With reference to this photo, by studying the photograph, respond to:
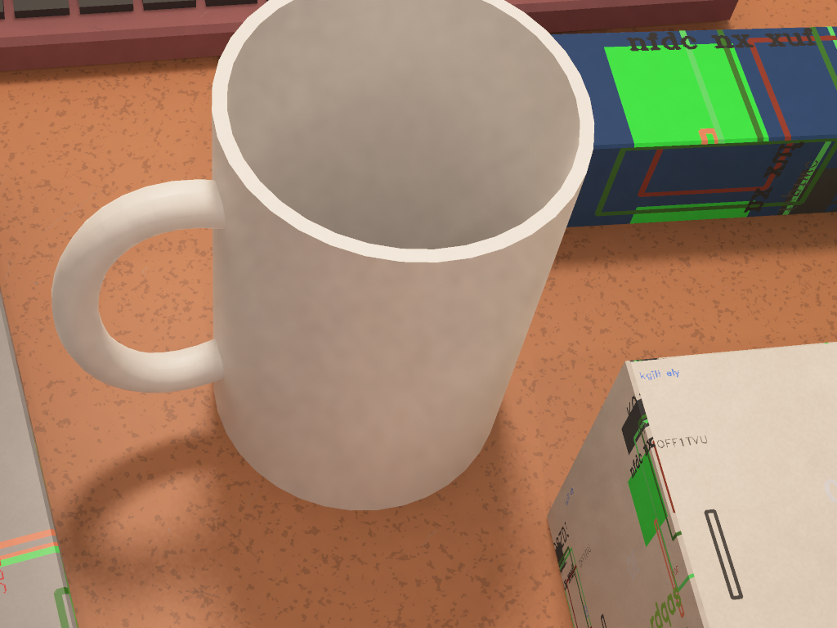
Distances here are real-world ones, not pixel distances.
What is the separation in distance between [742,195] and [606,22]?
8.3 centimetres

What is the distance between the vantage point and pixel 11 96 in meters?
0.398

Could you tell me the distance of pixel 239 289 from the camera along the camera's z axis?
0.282 m

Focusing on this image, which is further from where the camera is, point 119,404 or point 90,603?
point 119,404

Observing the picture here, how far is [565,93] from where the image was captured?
0.279 meters

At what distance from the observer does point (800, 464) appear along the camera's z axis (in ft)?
0.881

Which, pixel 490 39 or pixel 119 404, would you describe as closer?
pixel 490 39

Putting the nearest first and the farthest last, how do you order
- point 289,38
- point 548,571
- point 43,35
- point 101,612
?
point 289,38 → point 101,612 → point 548,571 → point 43,35

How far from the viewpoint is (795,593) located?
0.253 meters

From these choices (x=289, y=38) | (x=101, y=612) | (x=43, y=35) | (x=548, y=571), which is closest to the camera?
(x=289, y=38)

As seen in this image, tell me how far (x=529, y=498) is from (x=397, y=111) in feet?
0.350

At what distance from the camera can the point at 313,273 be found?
25.6 centimetres

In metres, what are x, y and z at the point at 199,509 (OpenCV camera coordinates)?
(-0.055, 0.049, 0.334)

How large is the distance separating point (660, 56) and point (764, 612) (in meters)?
0.191

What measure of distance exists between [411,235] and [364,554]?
88mm

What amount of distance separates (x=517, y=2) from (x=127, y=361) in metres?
0.191

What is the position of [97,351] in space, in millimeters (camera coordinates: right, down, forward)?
(-72, 8, 297)

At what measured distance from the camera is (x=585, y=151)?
10.47 inches

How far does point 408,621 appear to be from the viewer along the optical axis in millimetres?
325

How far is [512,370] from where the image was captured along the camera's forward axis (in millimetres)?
324

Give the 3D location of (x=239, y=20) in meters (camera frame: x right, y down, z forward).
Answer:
(-0.055, -0.090, 0.407)

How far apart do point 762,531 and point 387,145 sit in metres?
0.135
